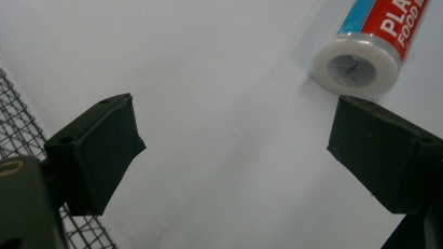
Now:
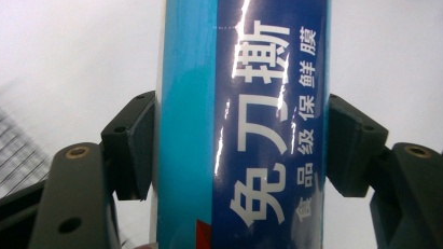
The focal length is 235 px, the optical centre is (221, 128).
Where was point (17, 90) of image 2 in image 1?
out of view
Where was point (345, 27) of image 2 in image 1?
out of view
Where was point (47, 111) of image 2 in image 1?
[15, 11]
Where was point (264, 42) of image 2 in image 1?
out of view
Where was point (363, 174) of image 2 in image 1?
on the gripper
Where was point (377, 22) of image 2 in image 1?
out of view
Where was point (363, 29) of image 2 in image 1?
out of view
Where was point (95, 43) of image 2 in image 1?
out of view
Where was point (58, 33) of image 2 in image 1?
out of view
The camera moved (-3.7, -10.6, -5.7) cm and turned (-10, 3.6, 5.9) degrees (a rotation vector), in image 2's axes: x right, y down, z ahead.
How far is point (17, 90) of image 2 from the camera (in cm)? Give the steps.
Same point in image 1: out of view, so can't triangulate
Depth ≈ 24.4 cm
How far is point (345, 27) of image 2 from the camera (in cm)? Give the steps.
Same point in image 1: out of view, so can't triangulate
Depth ≈ 29.0 cm
